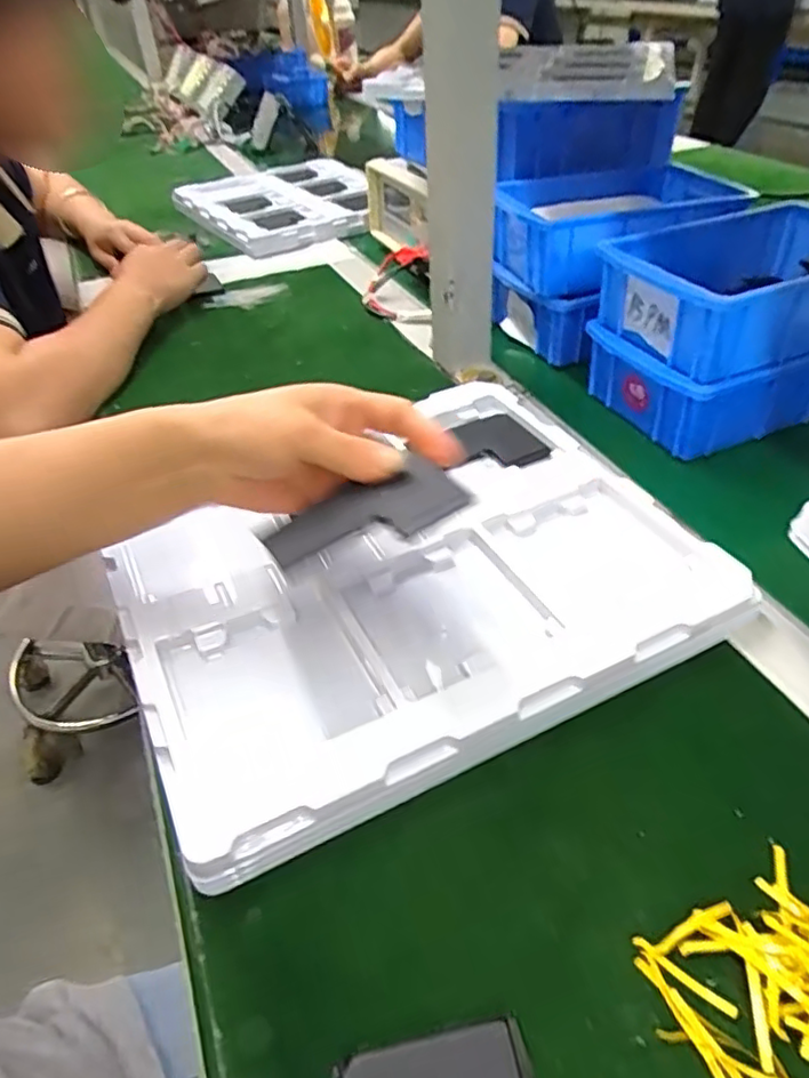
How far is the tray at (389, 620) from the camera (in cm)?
41.8
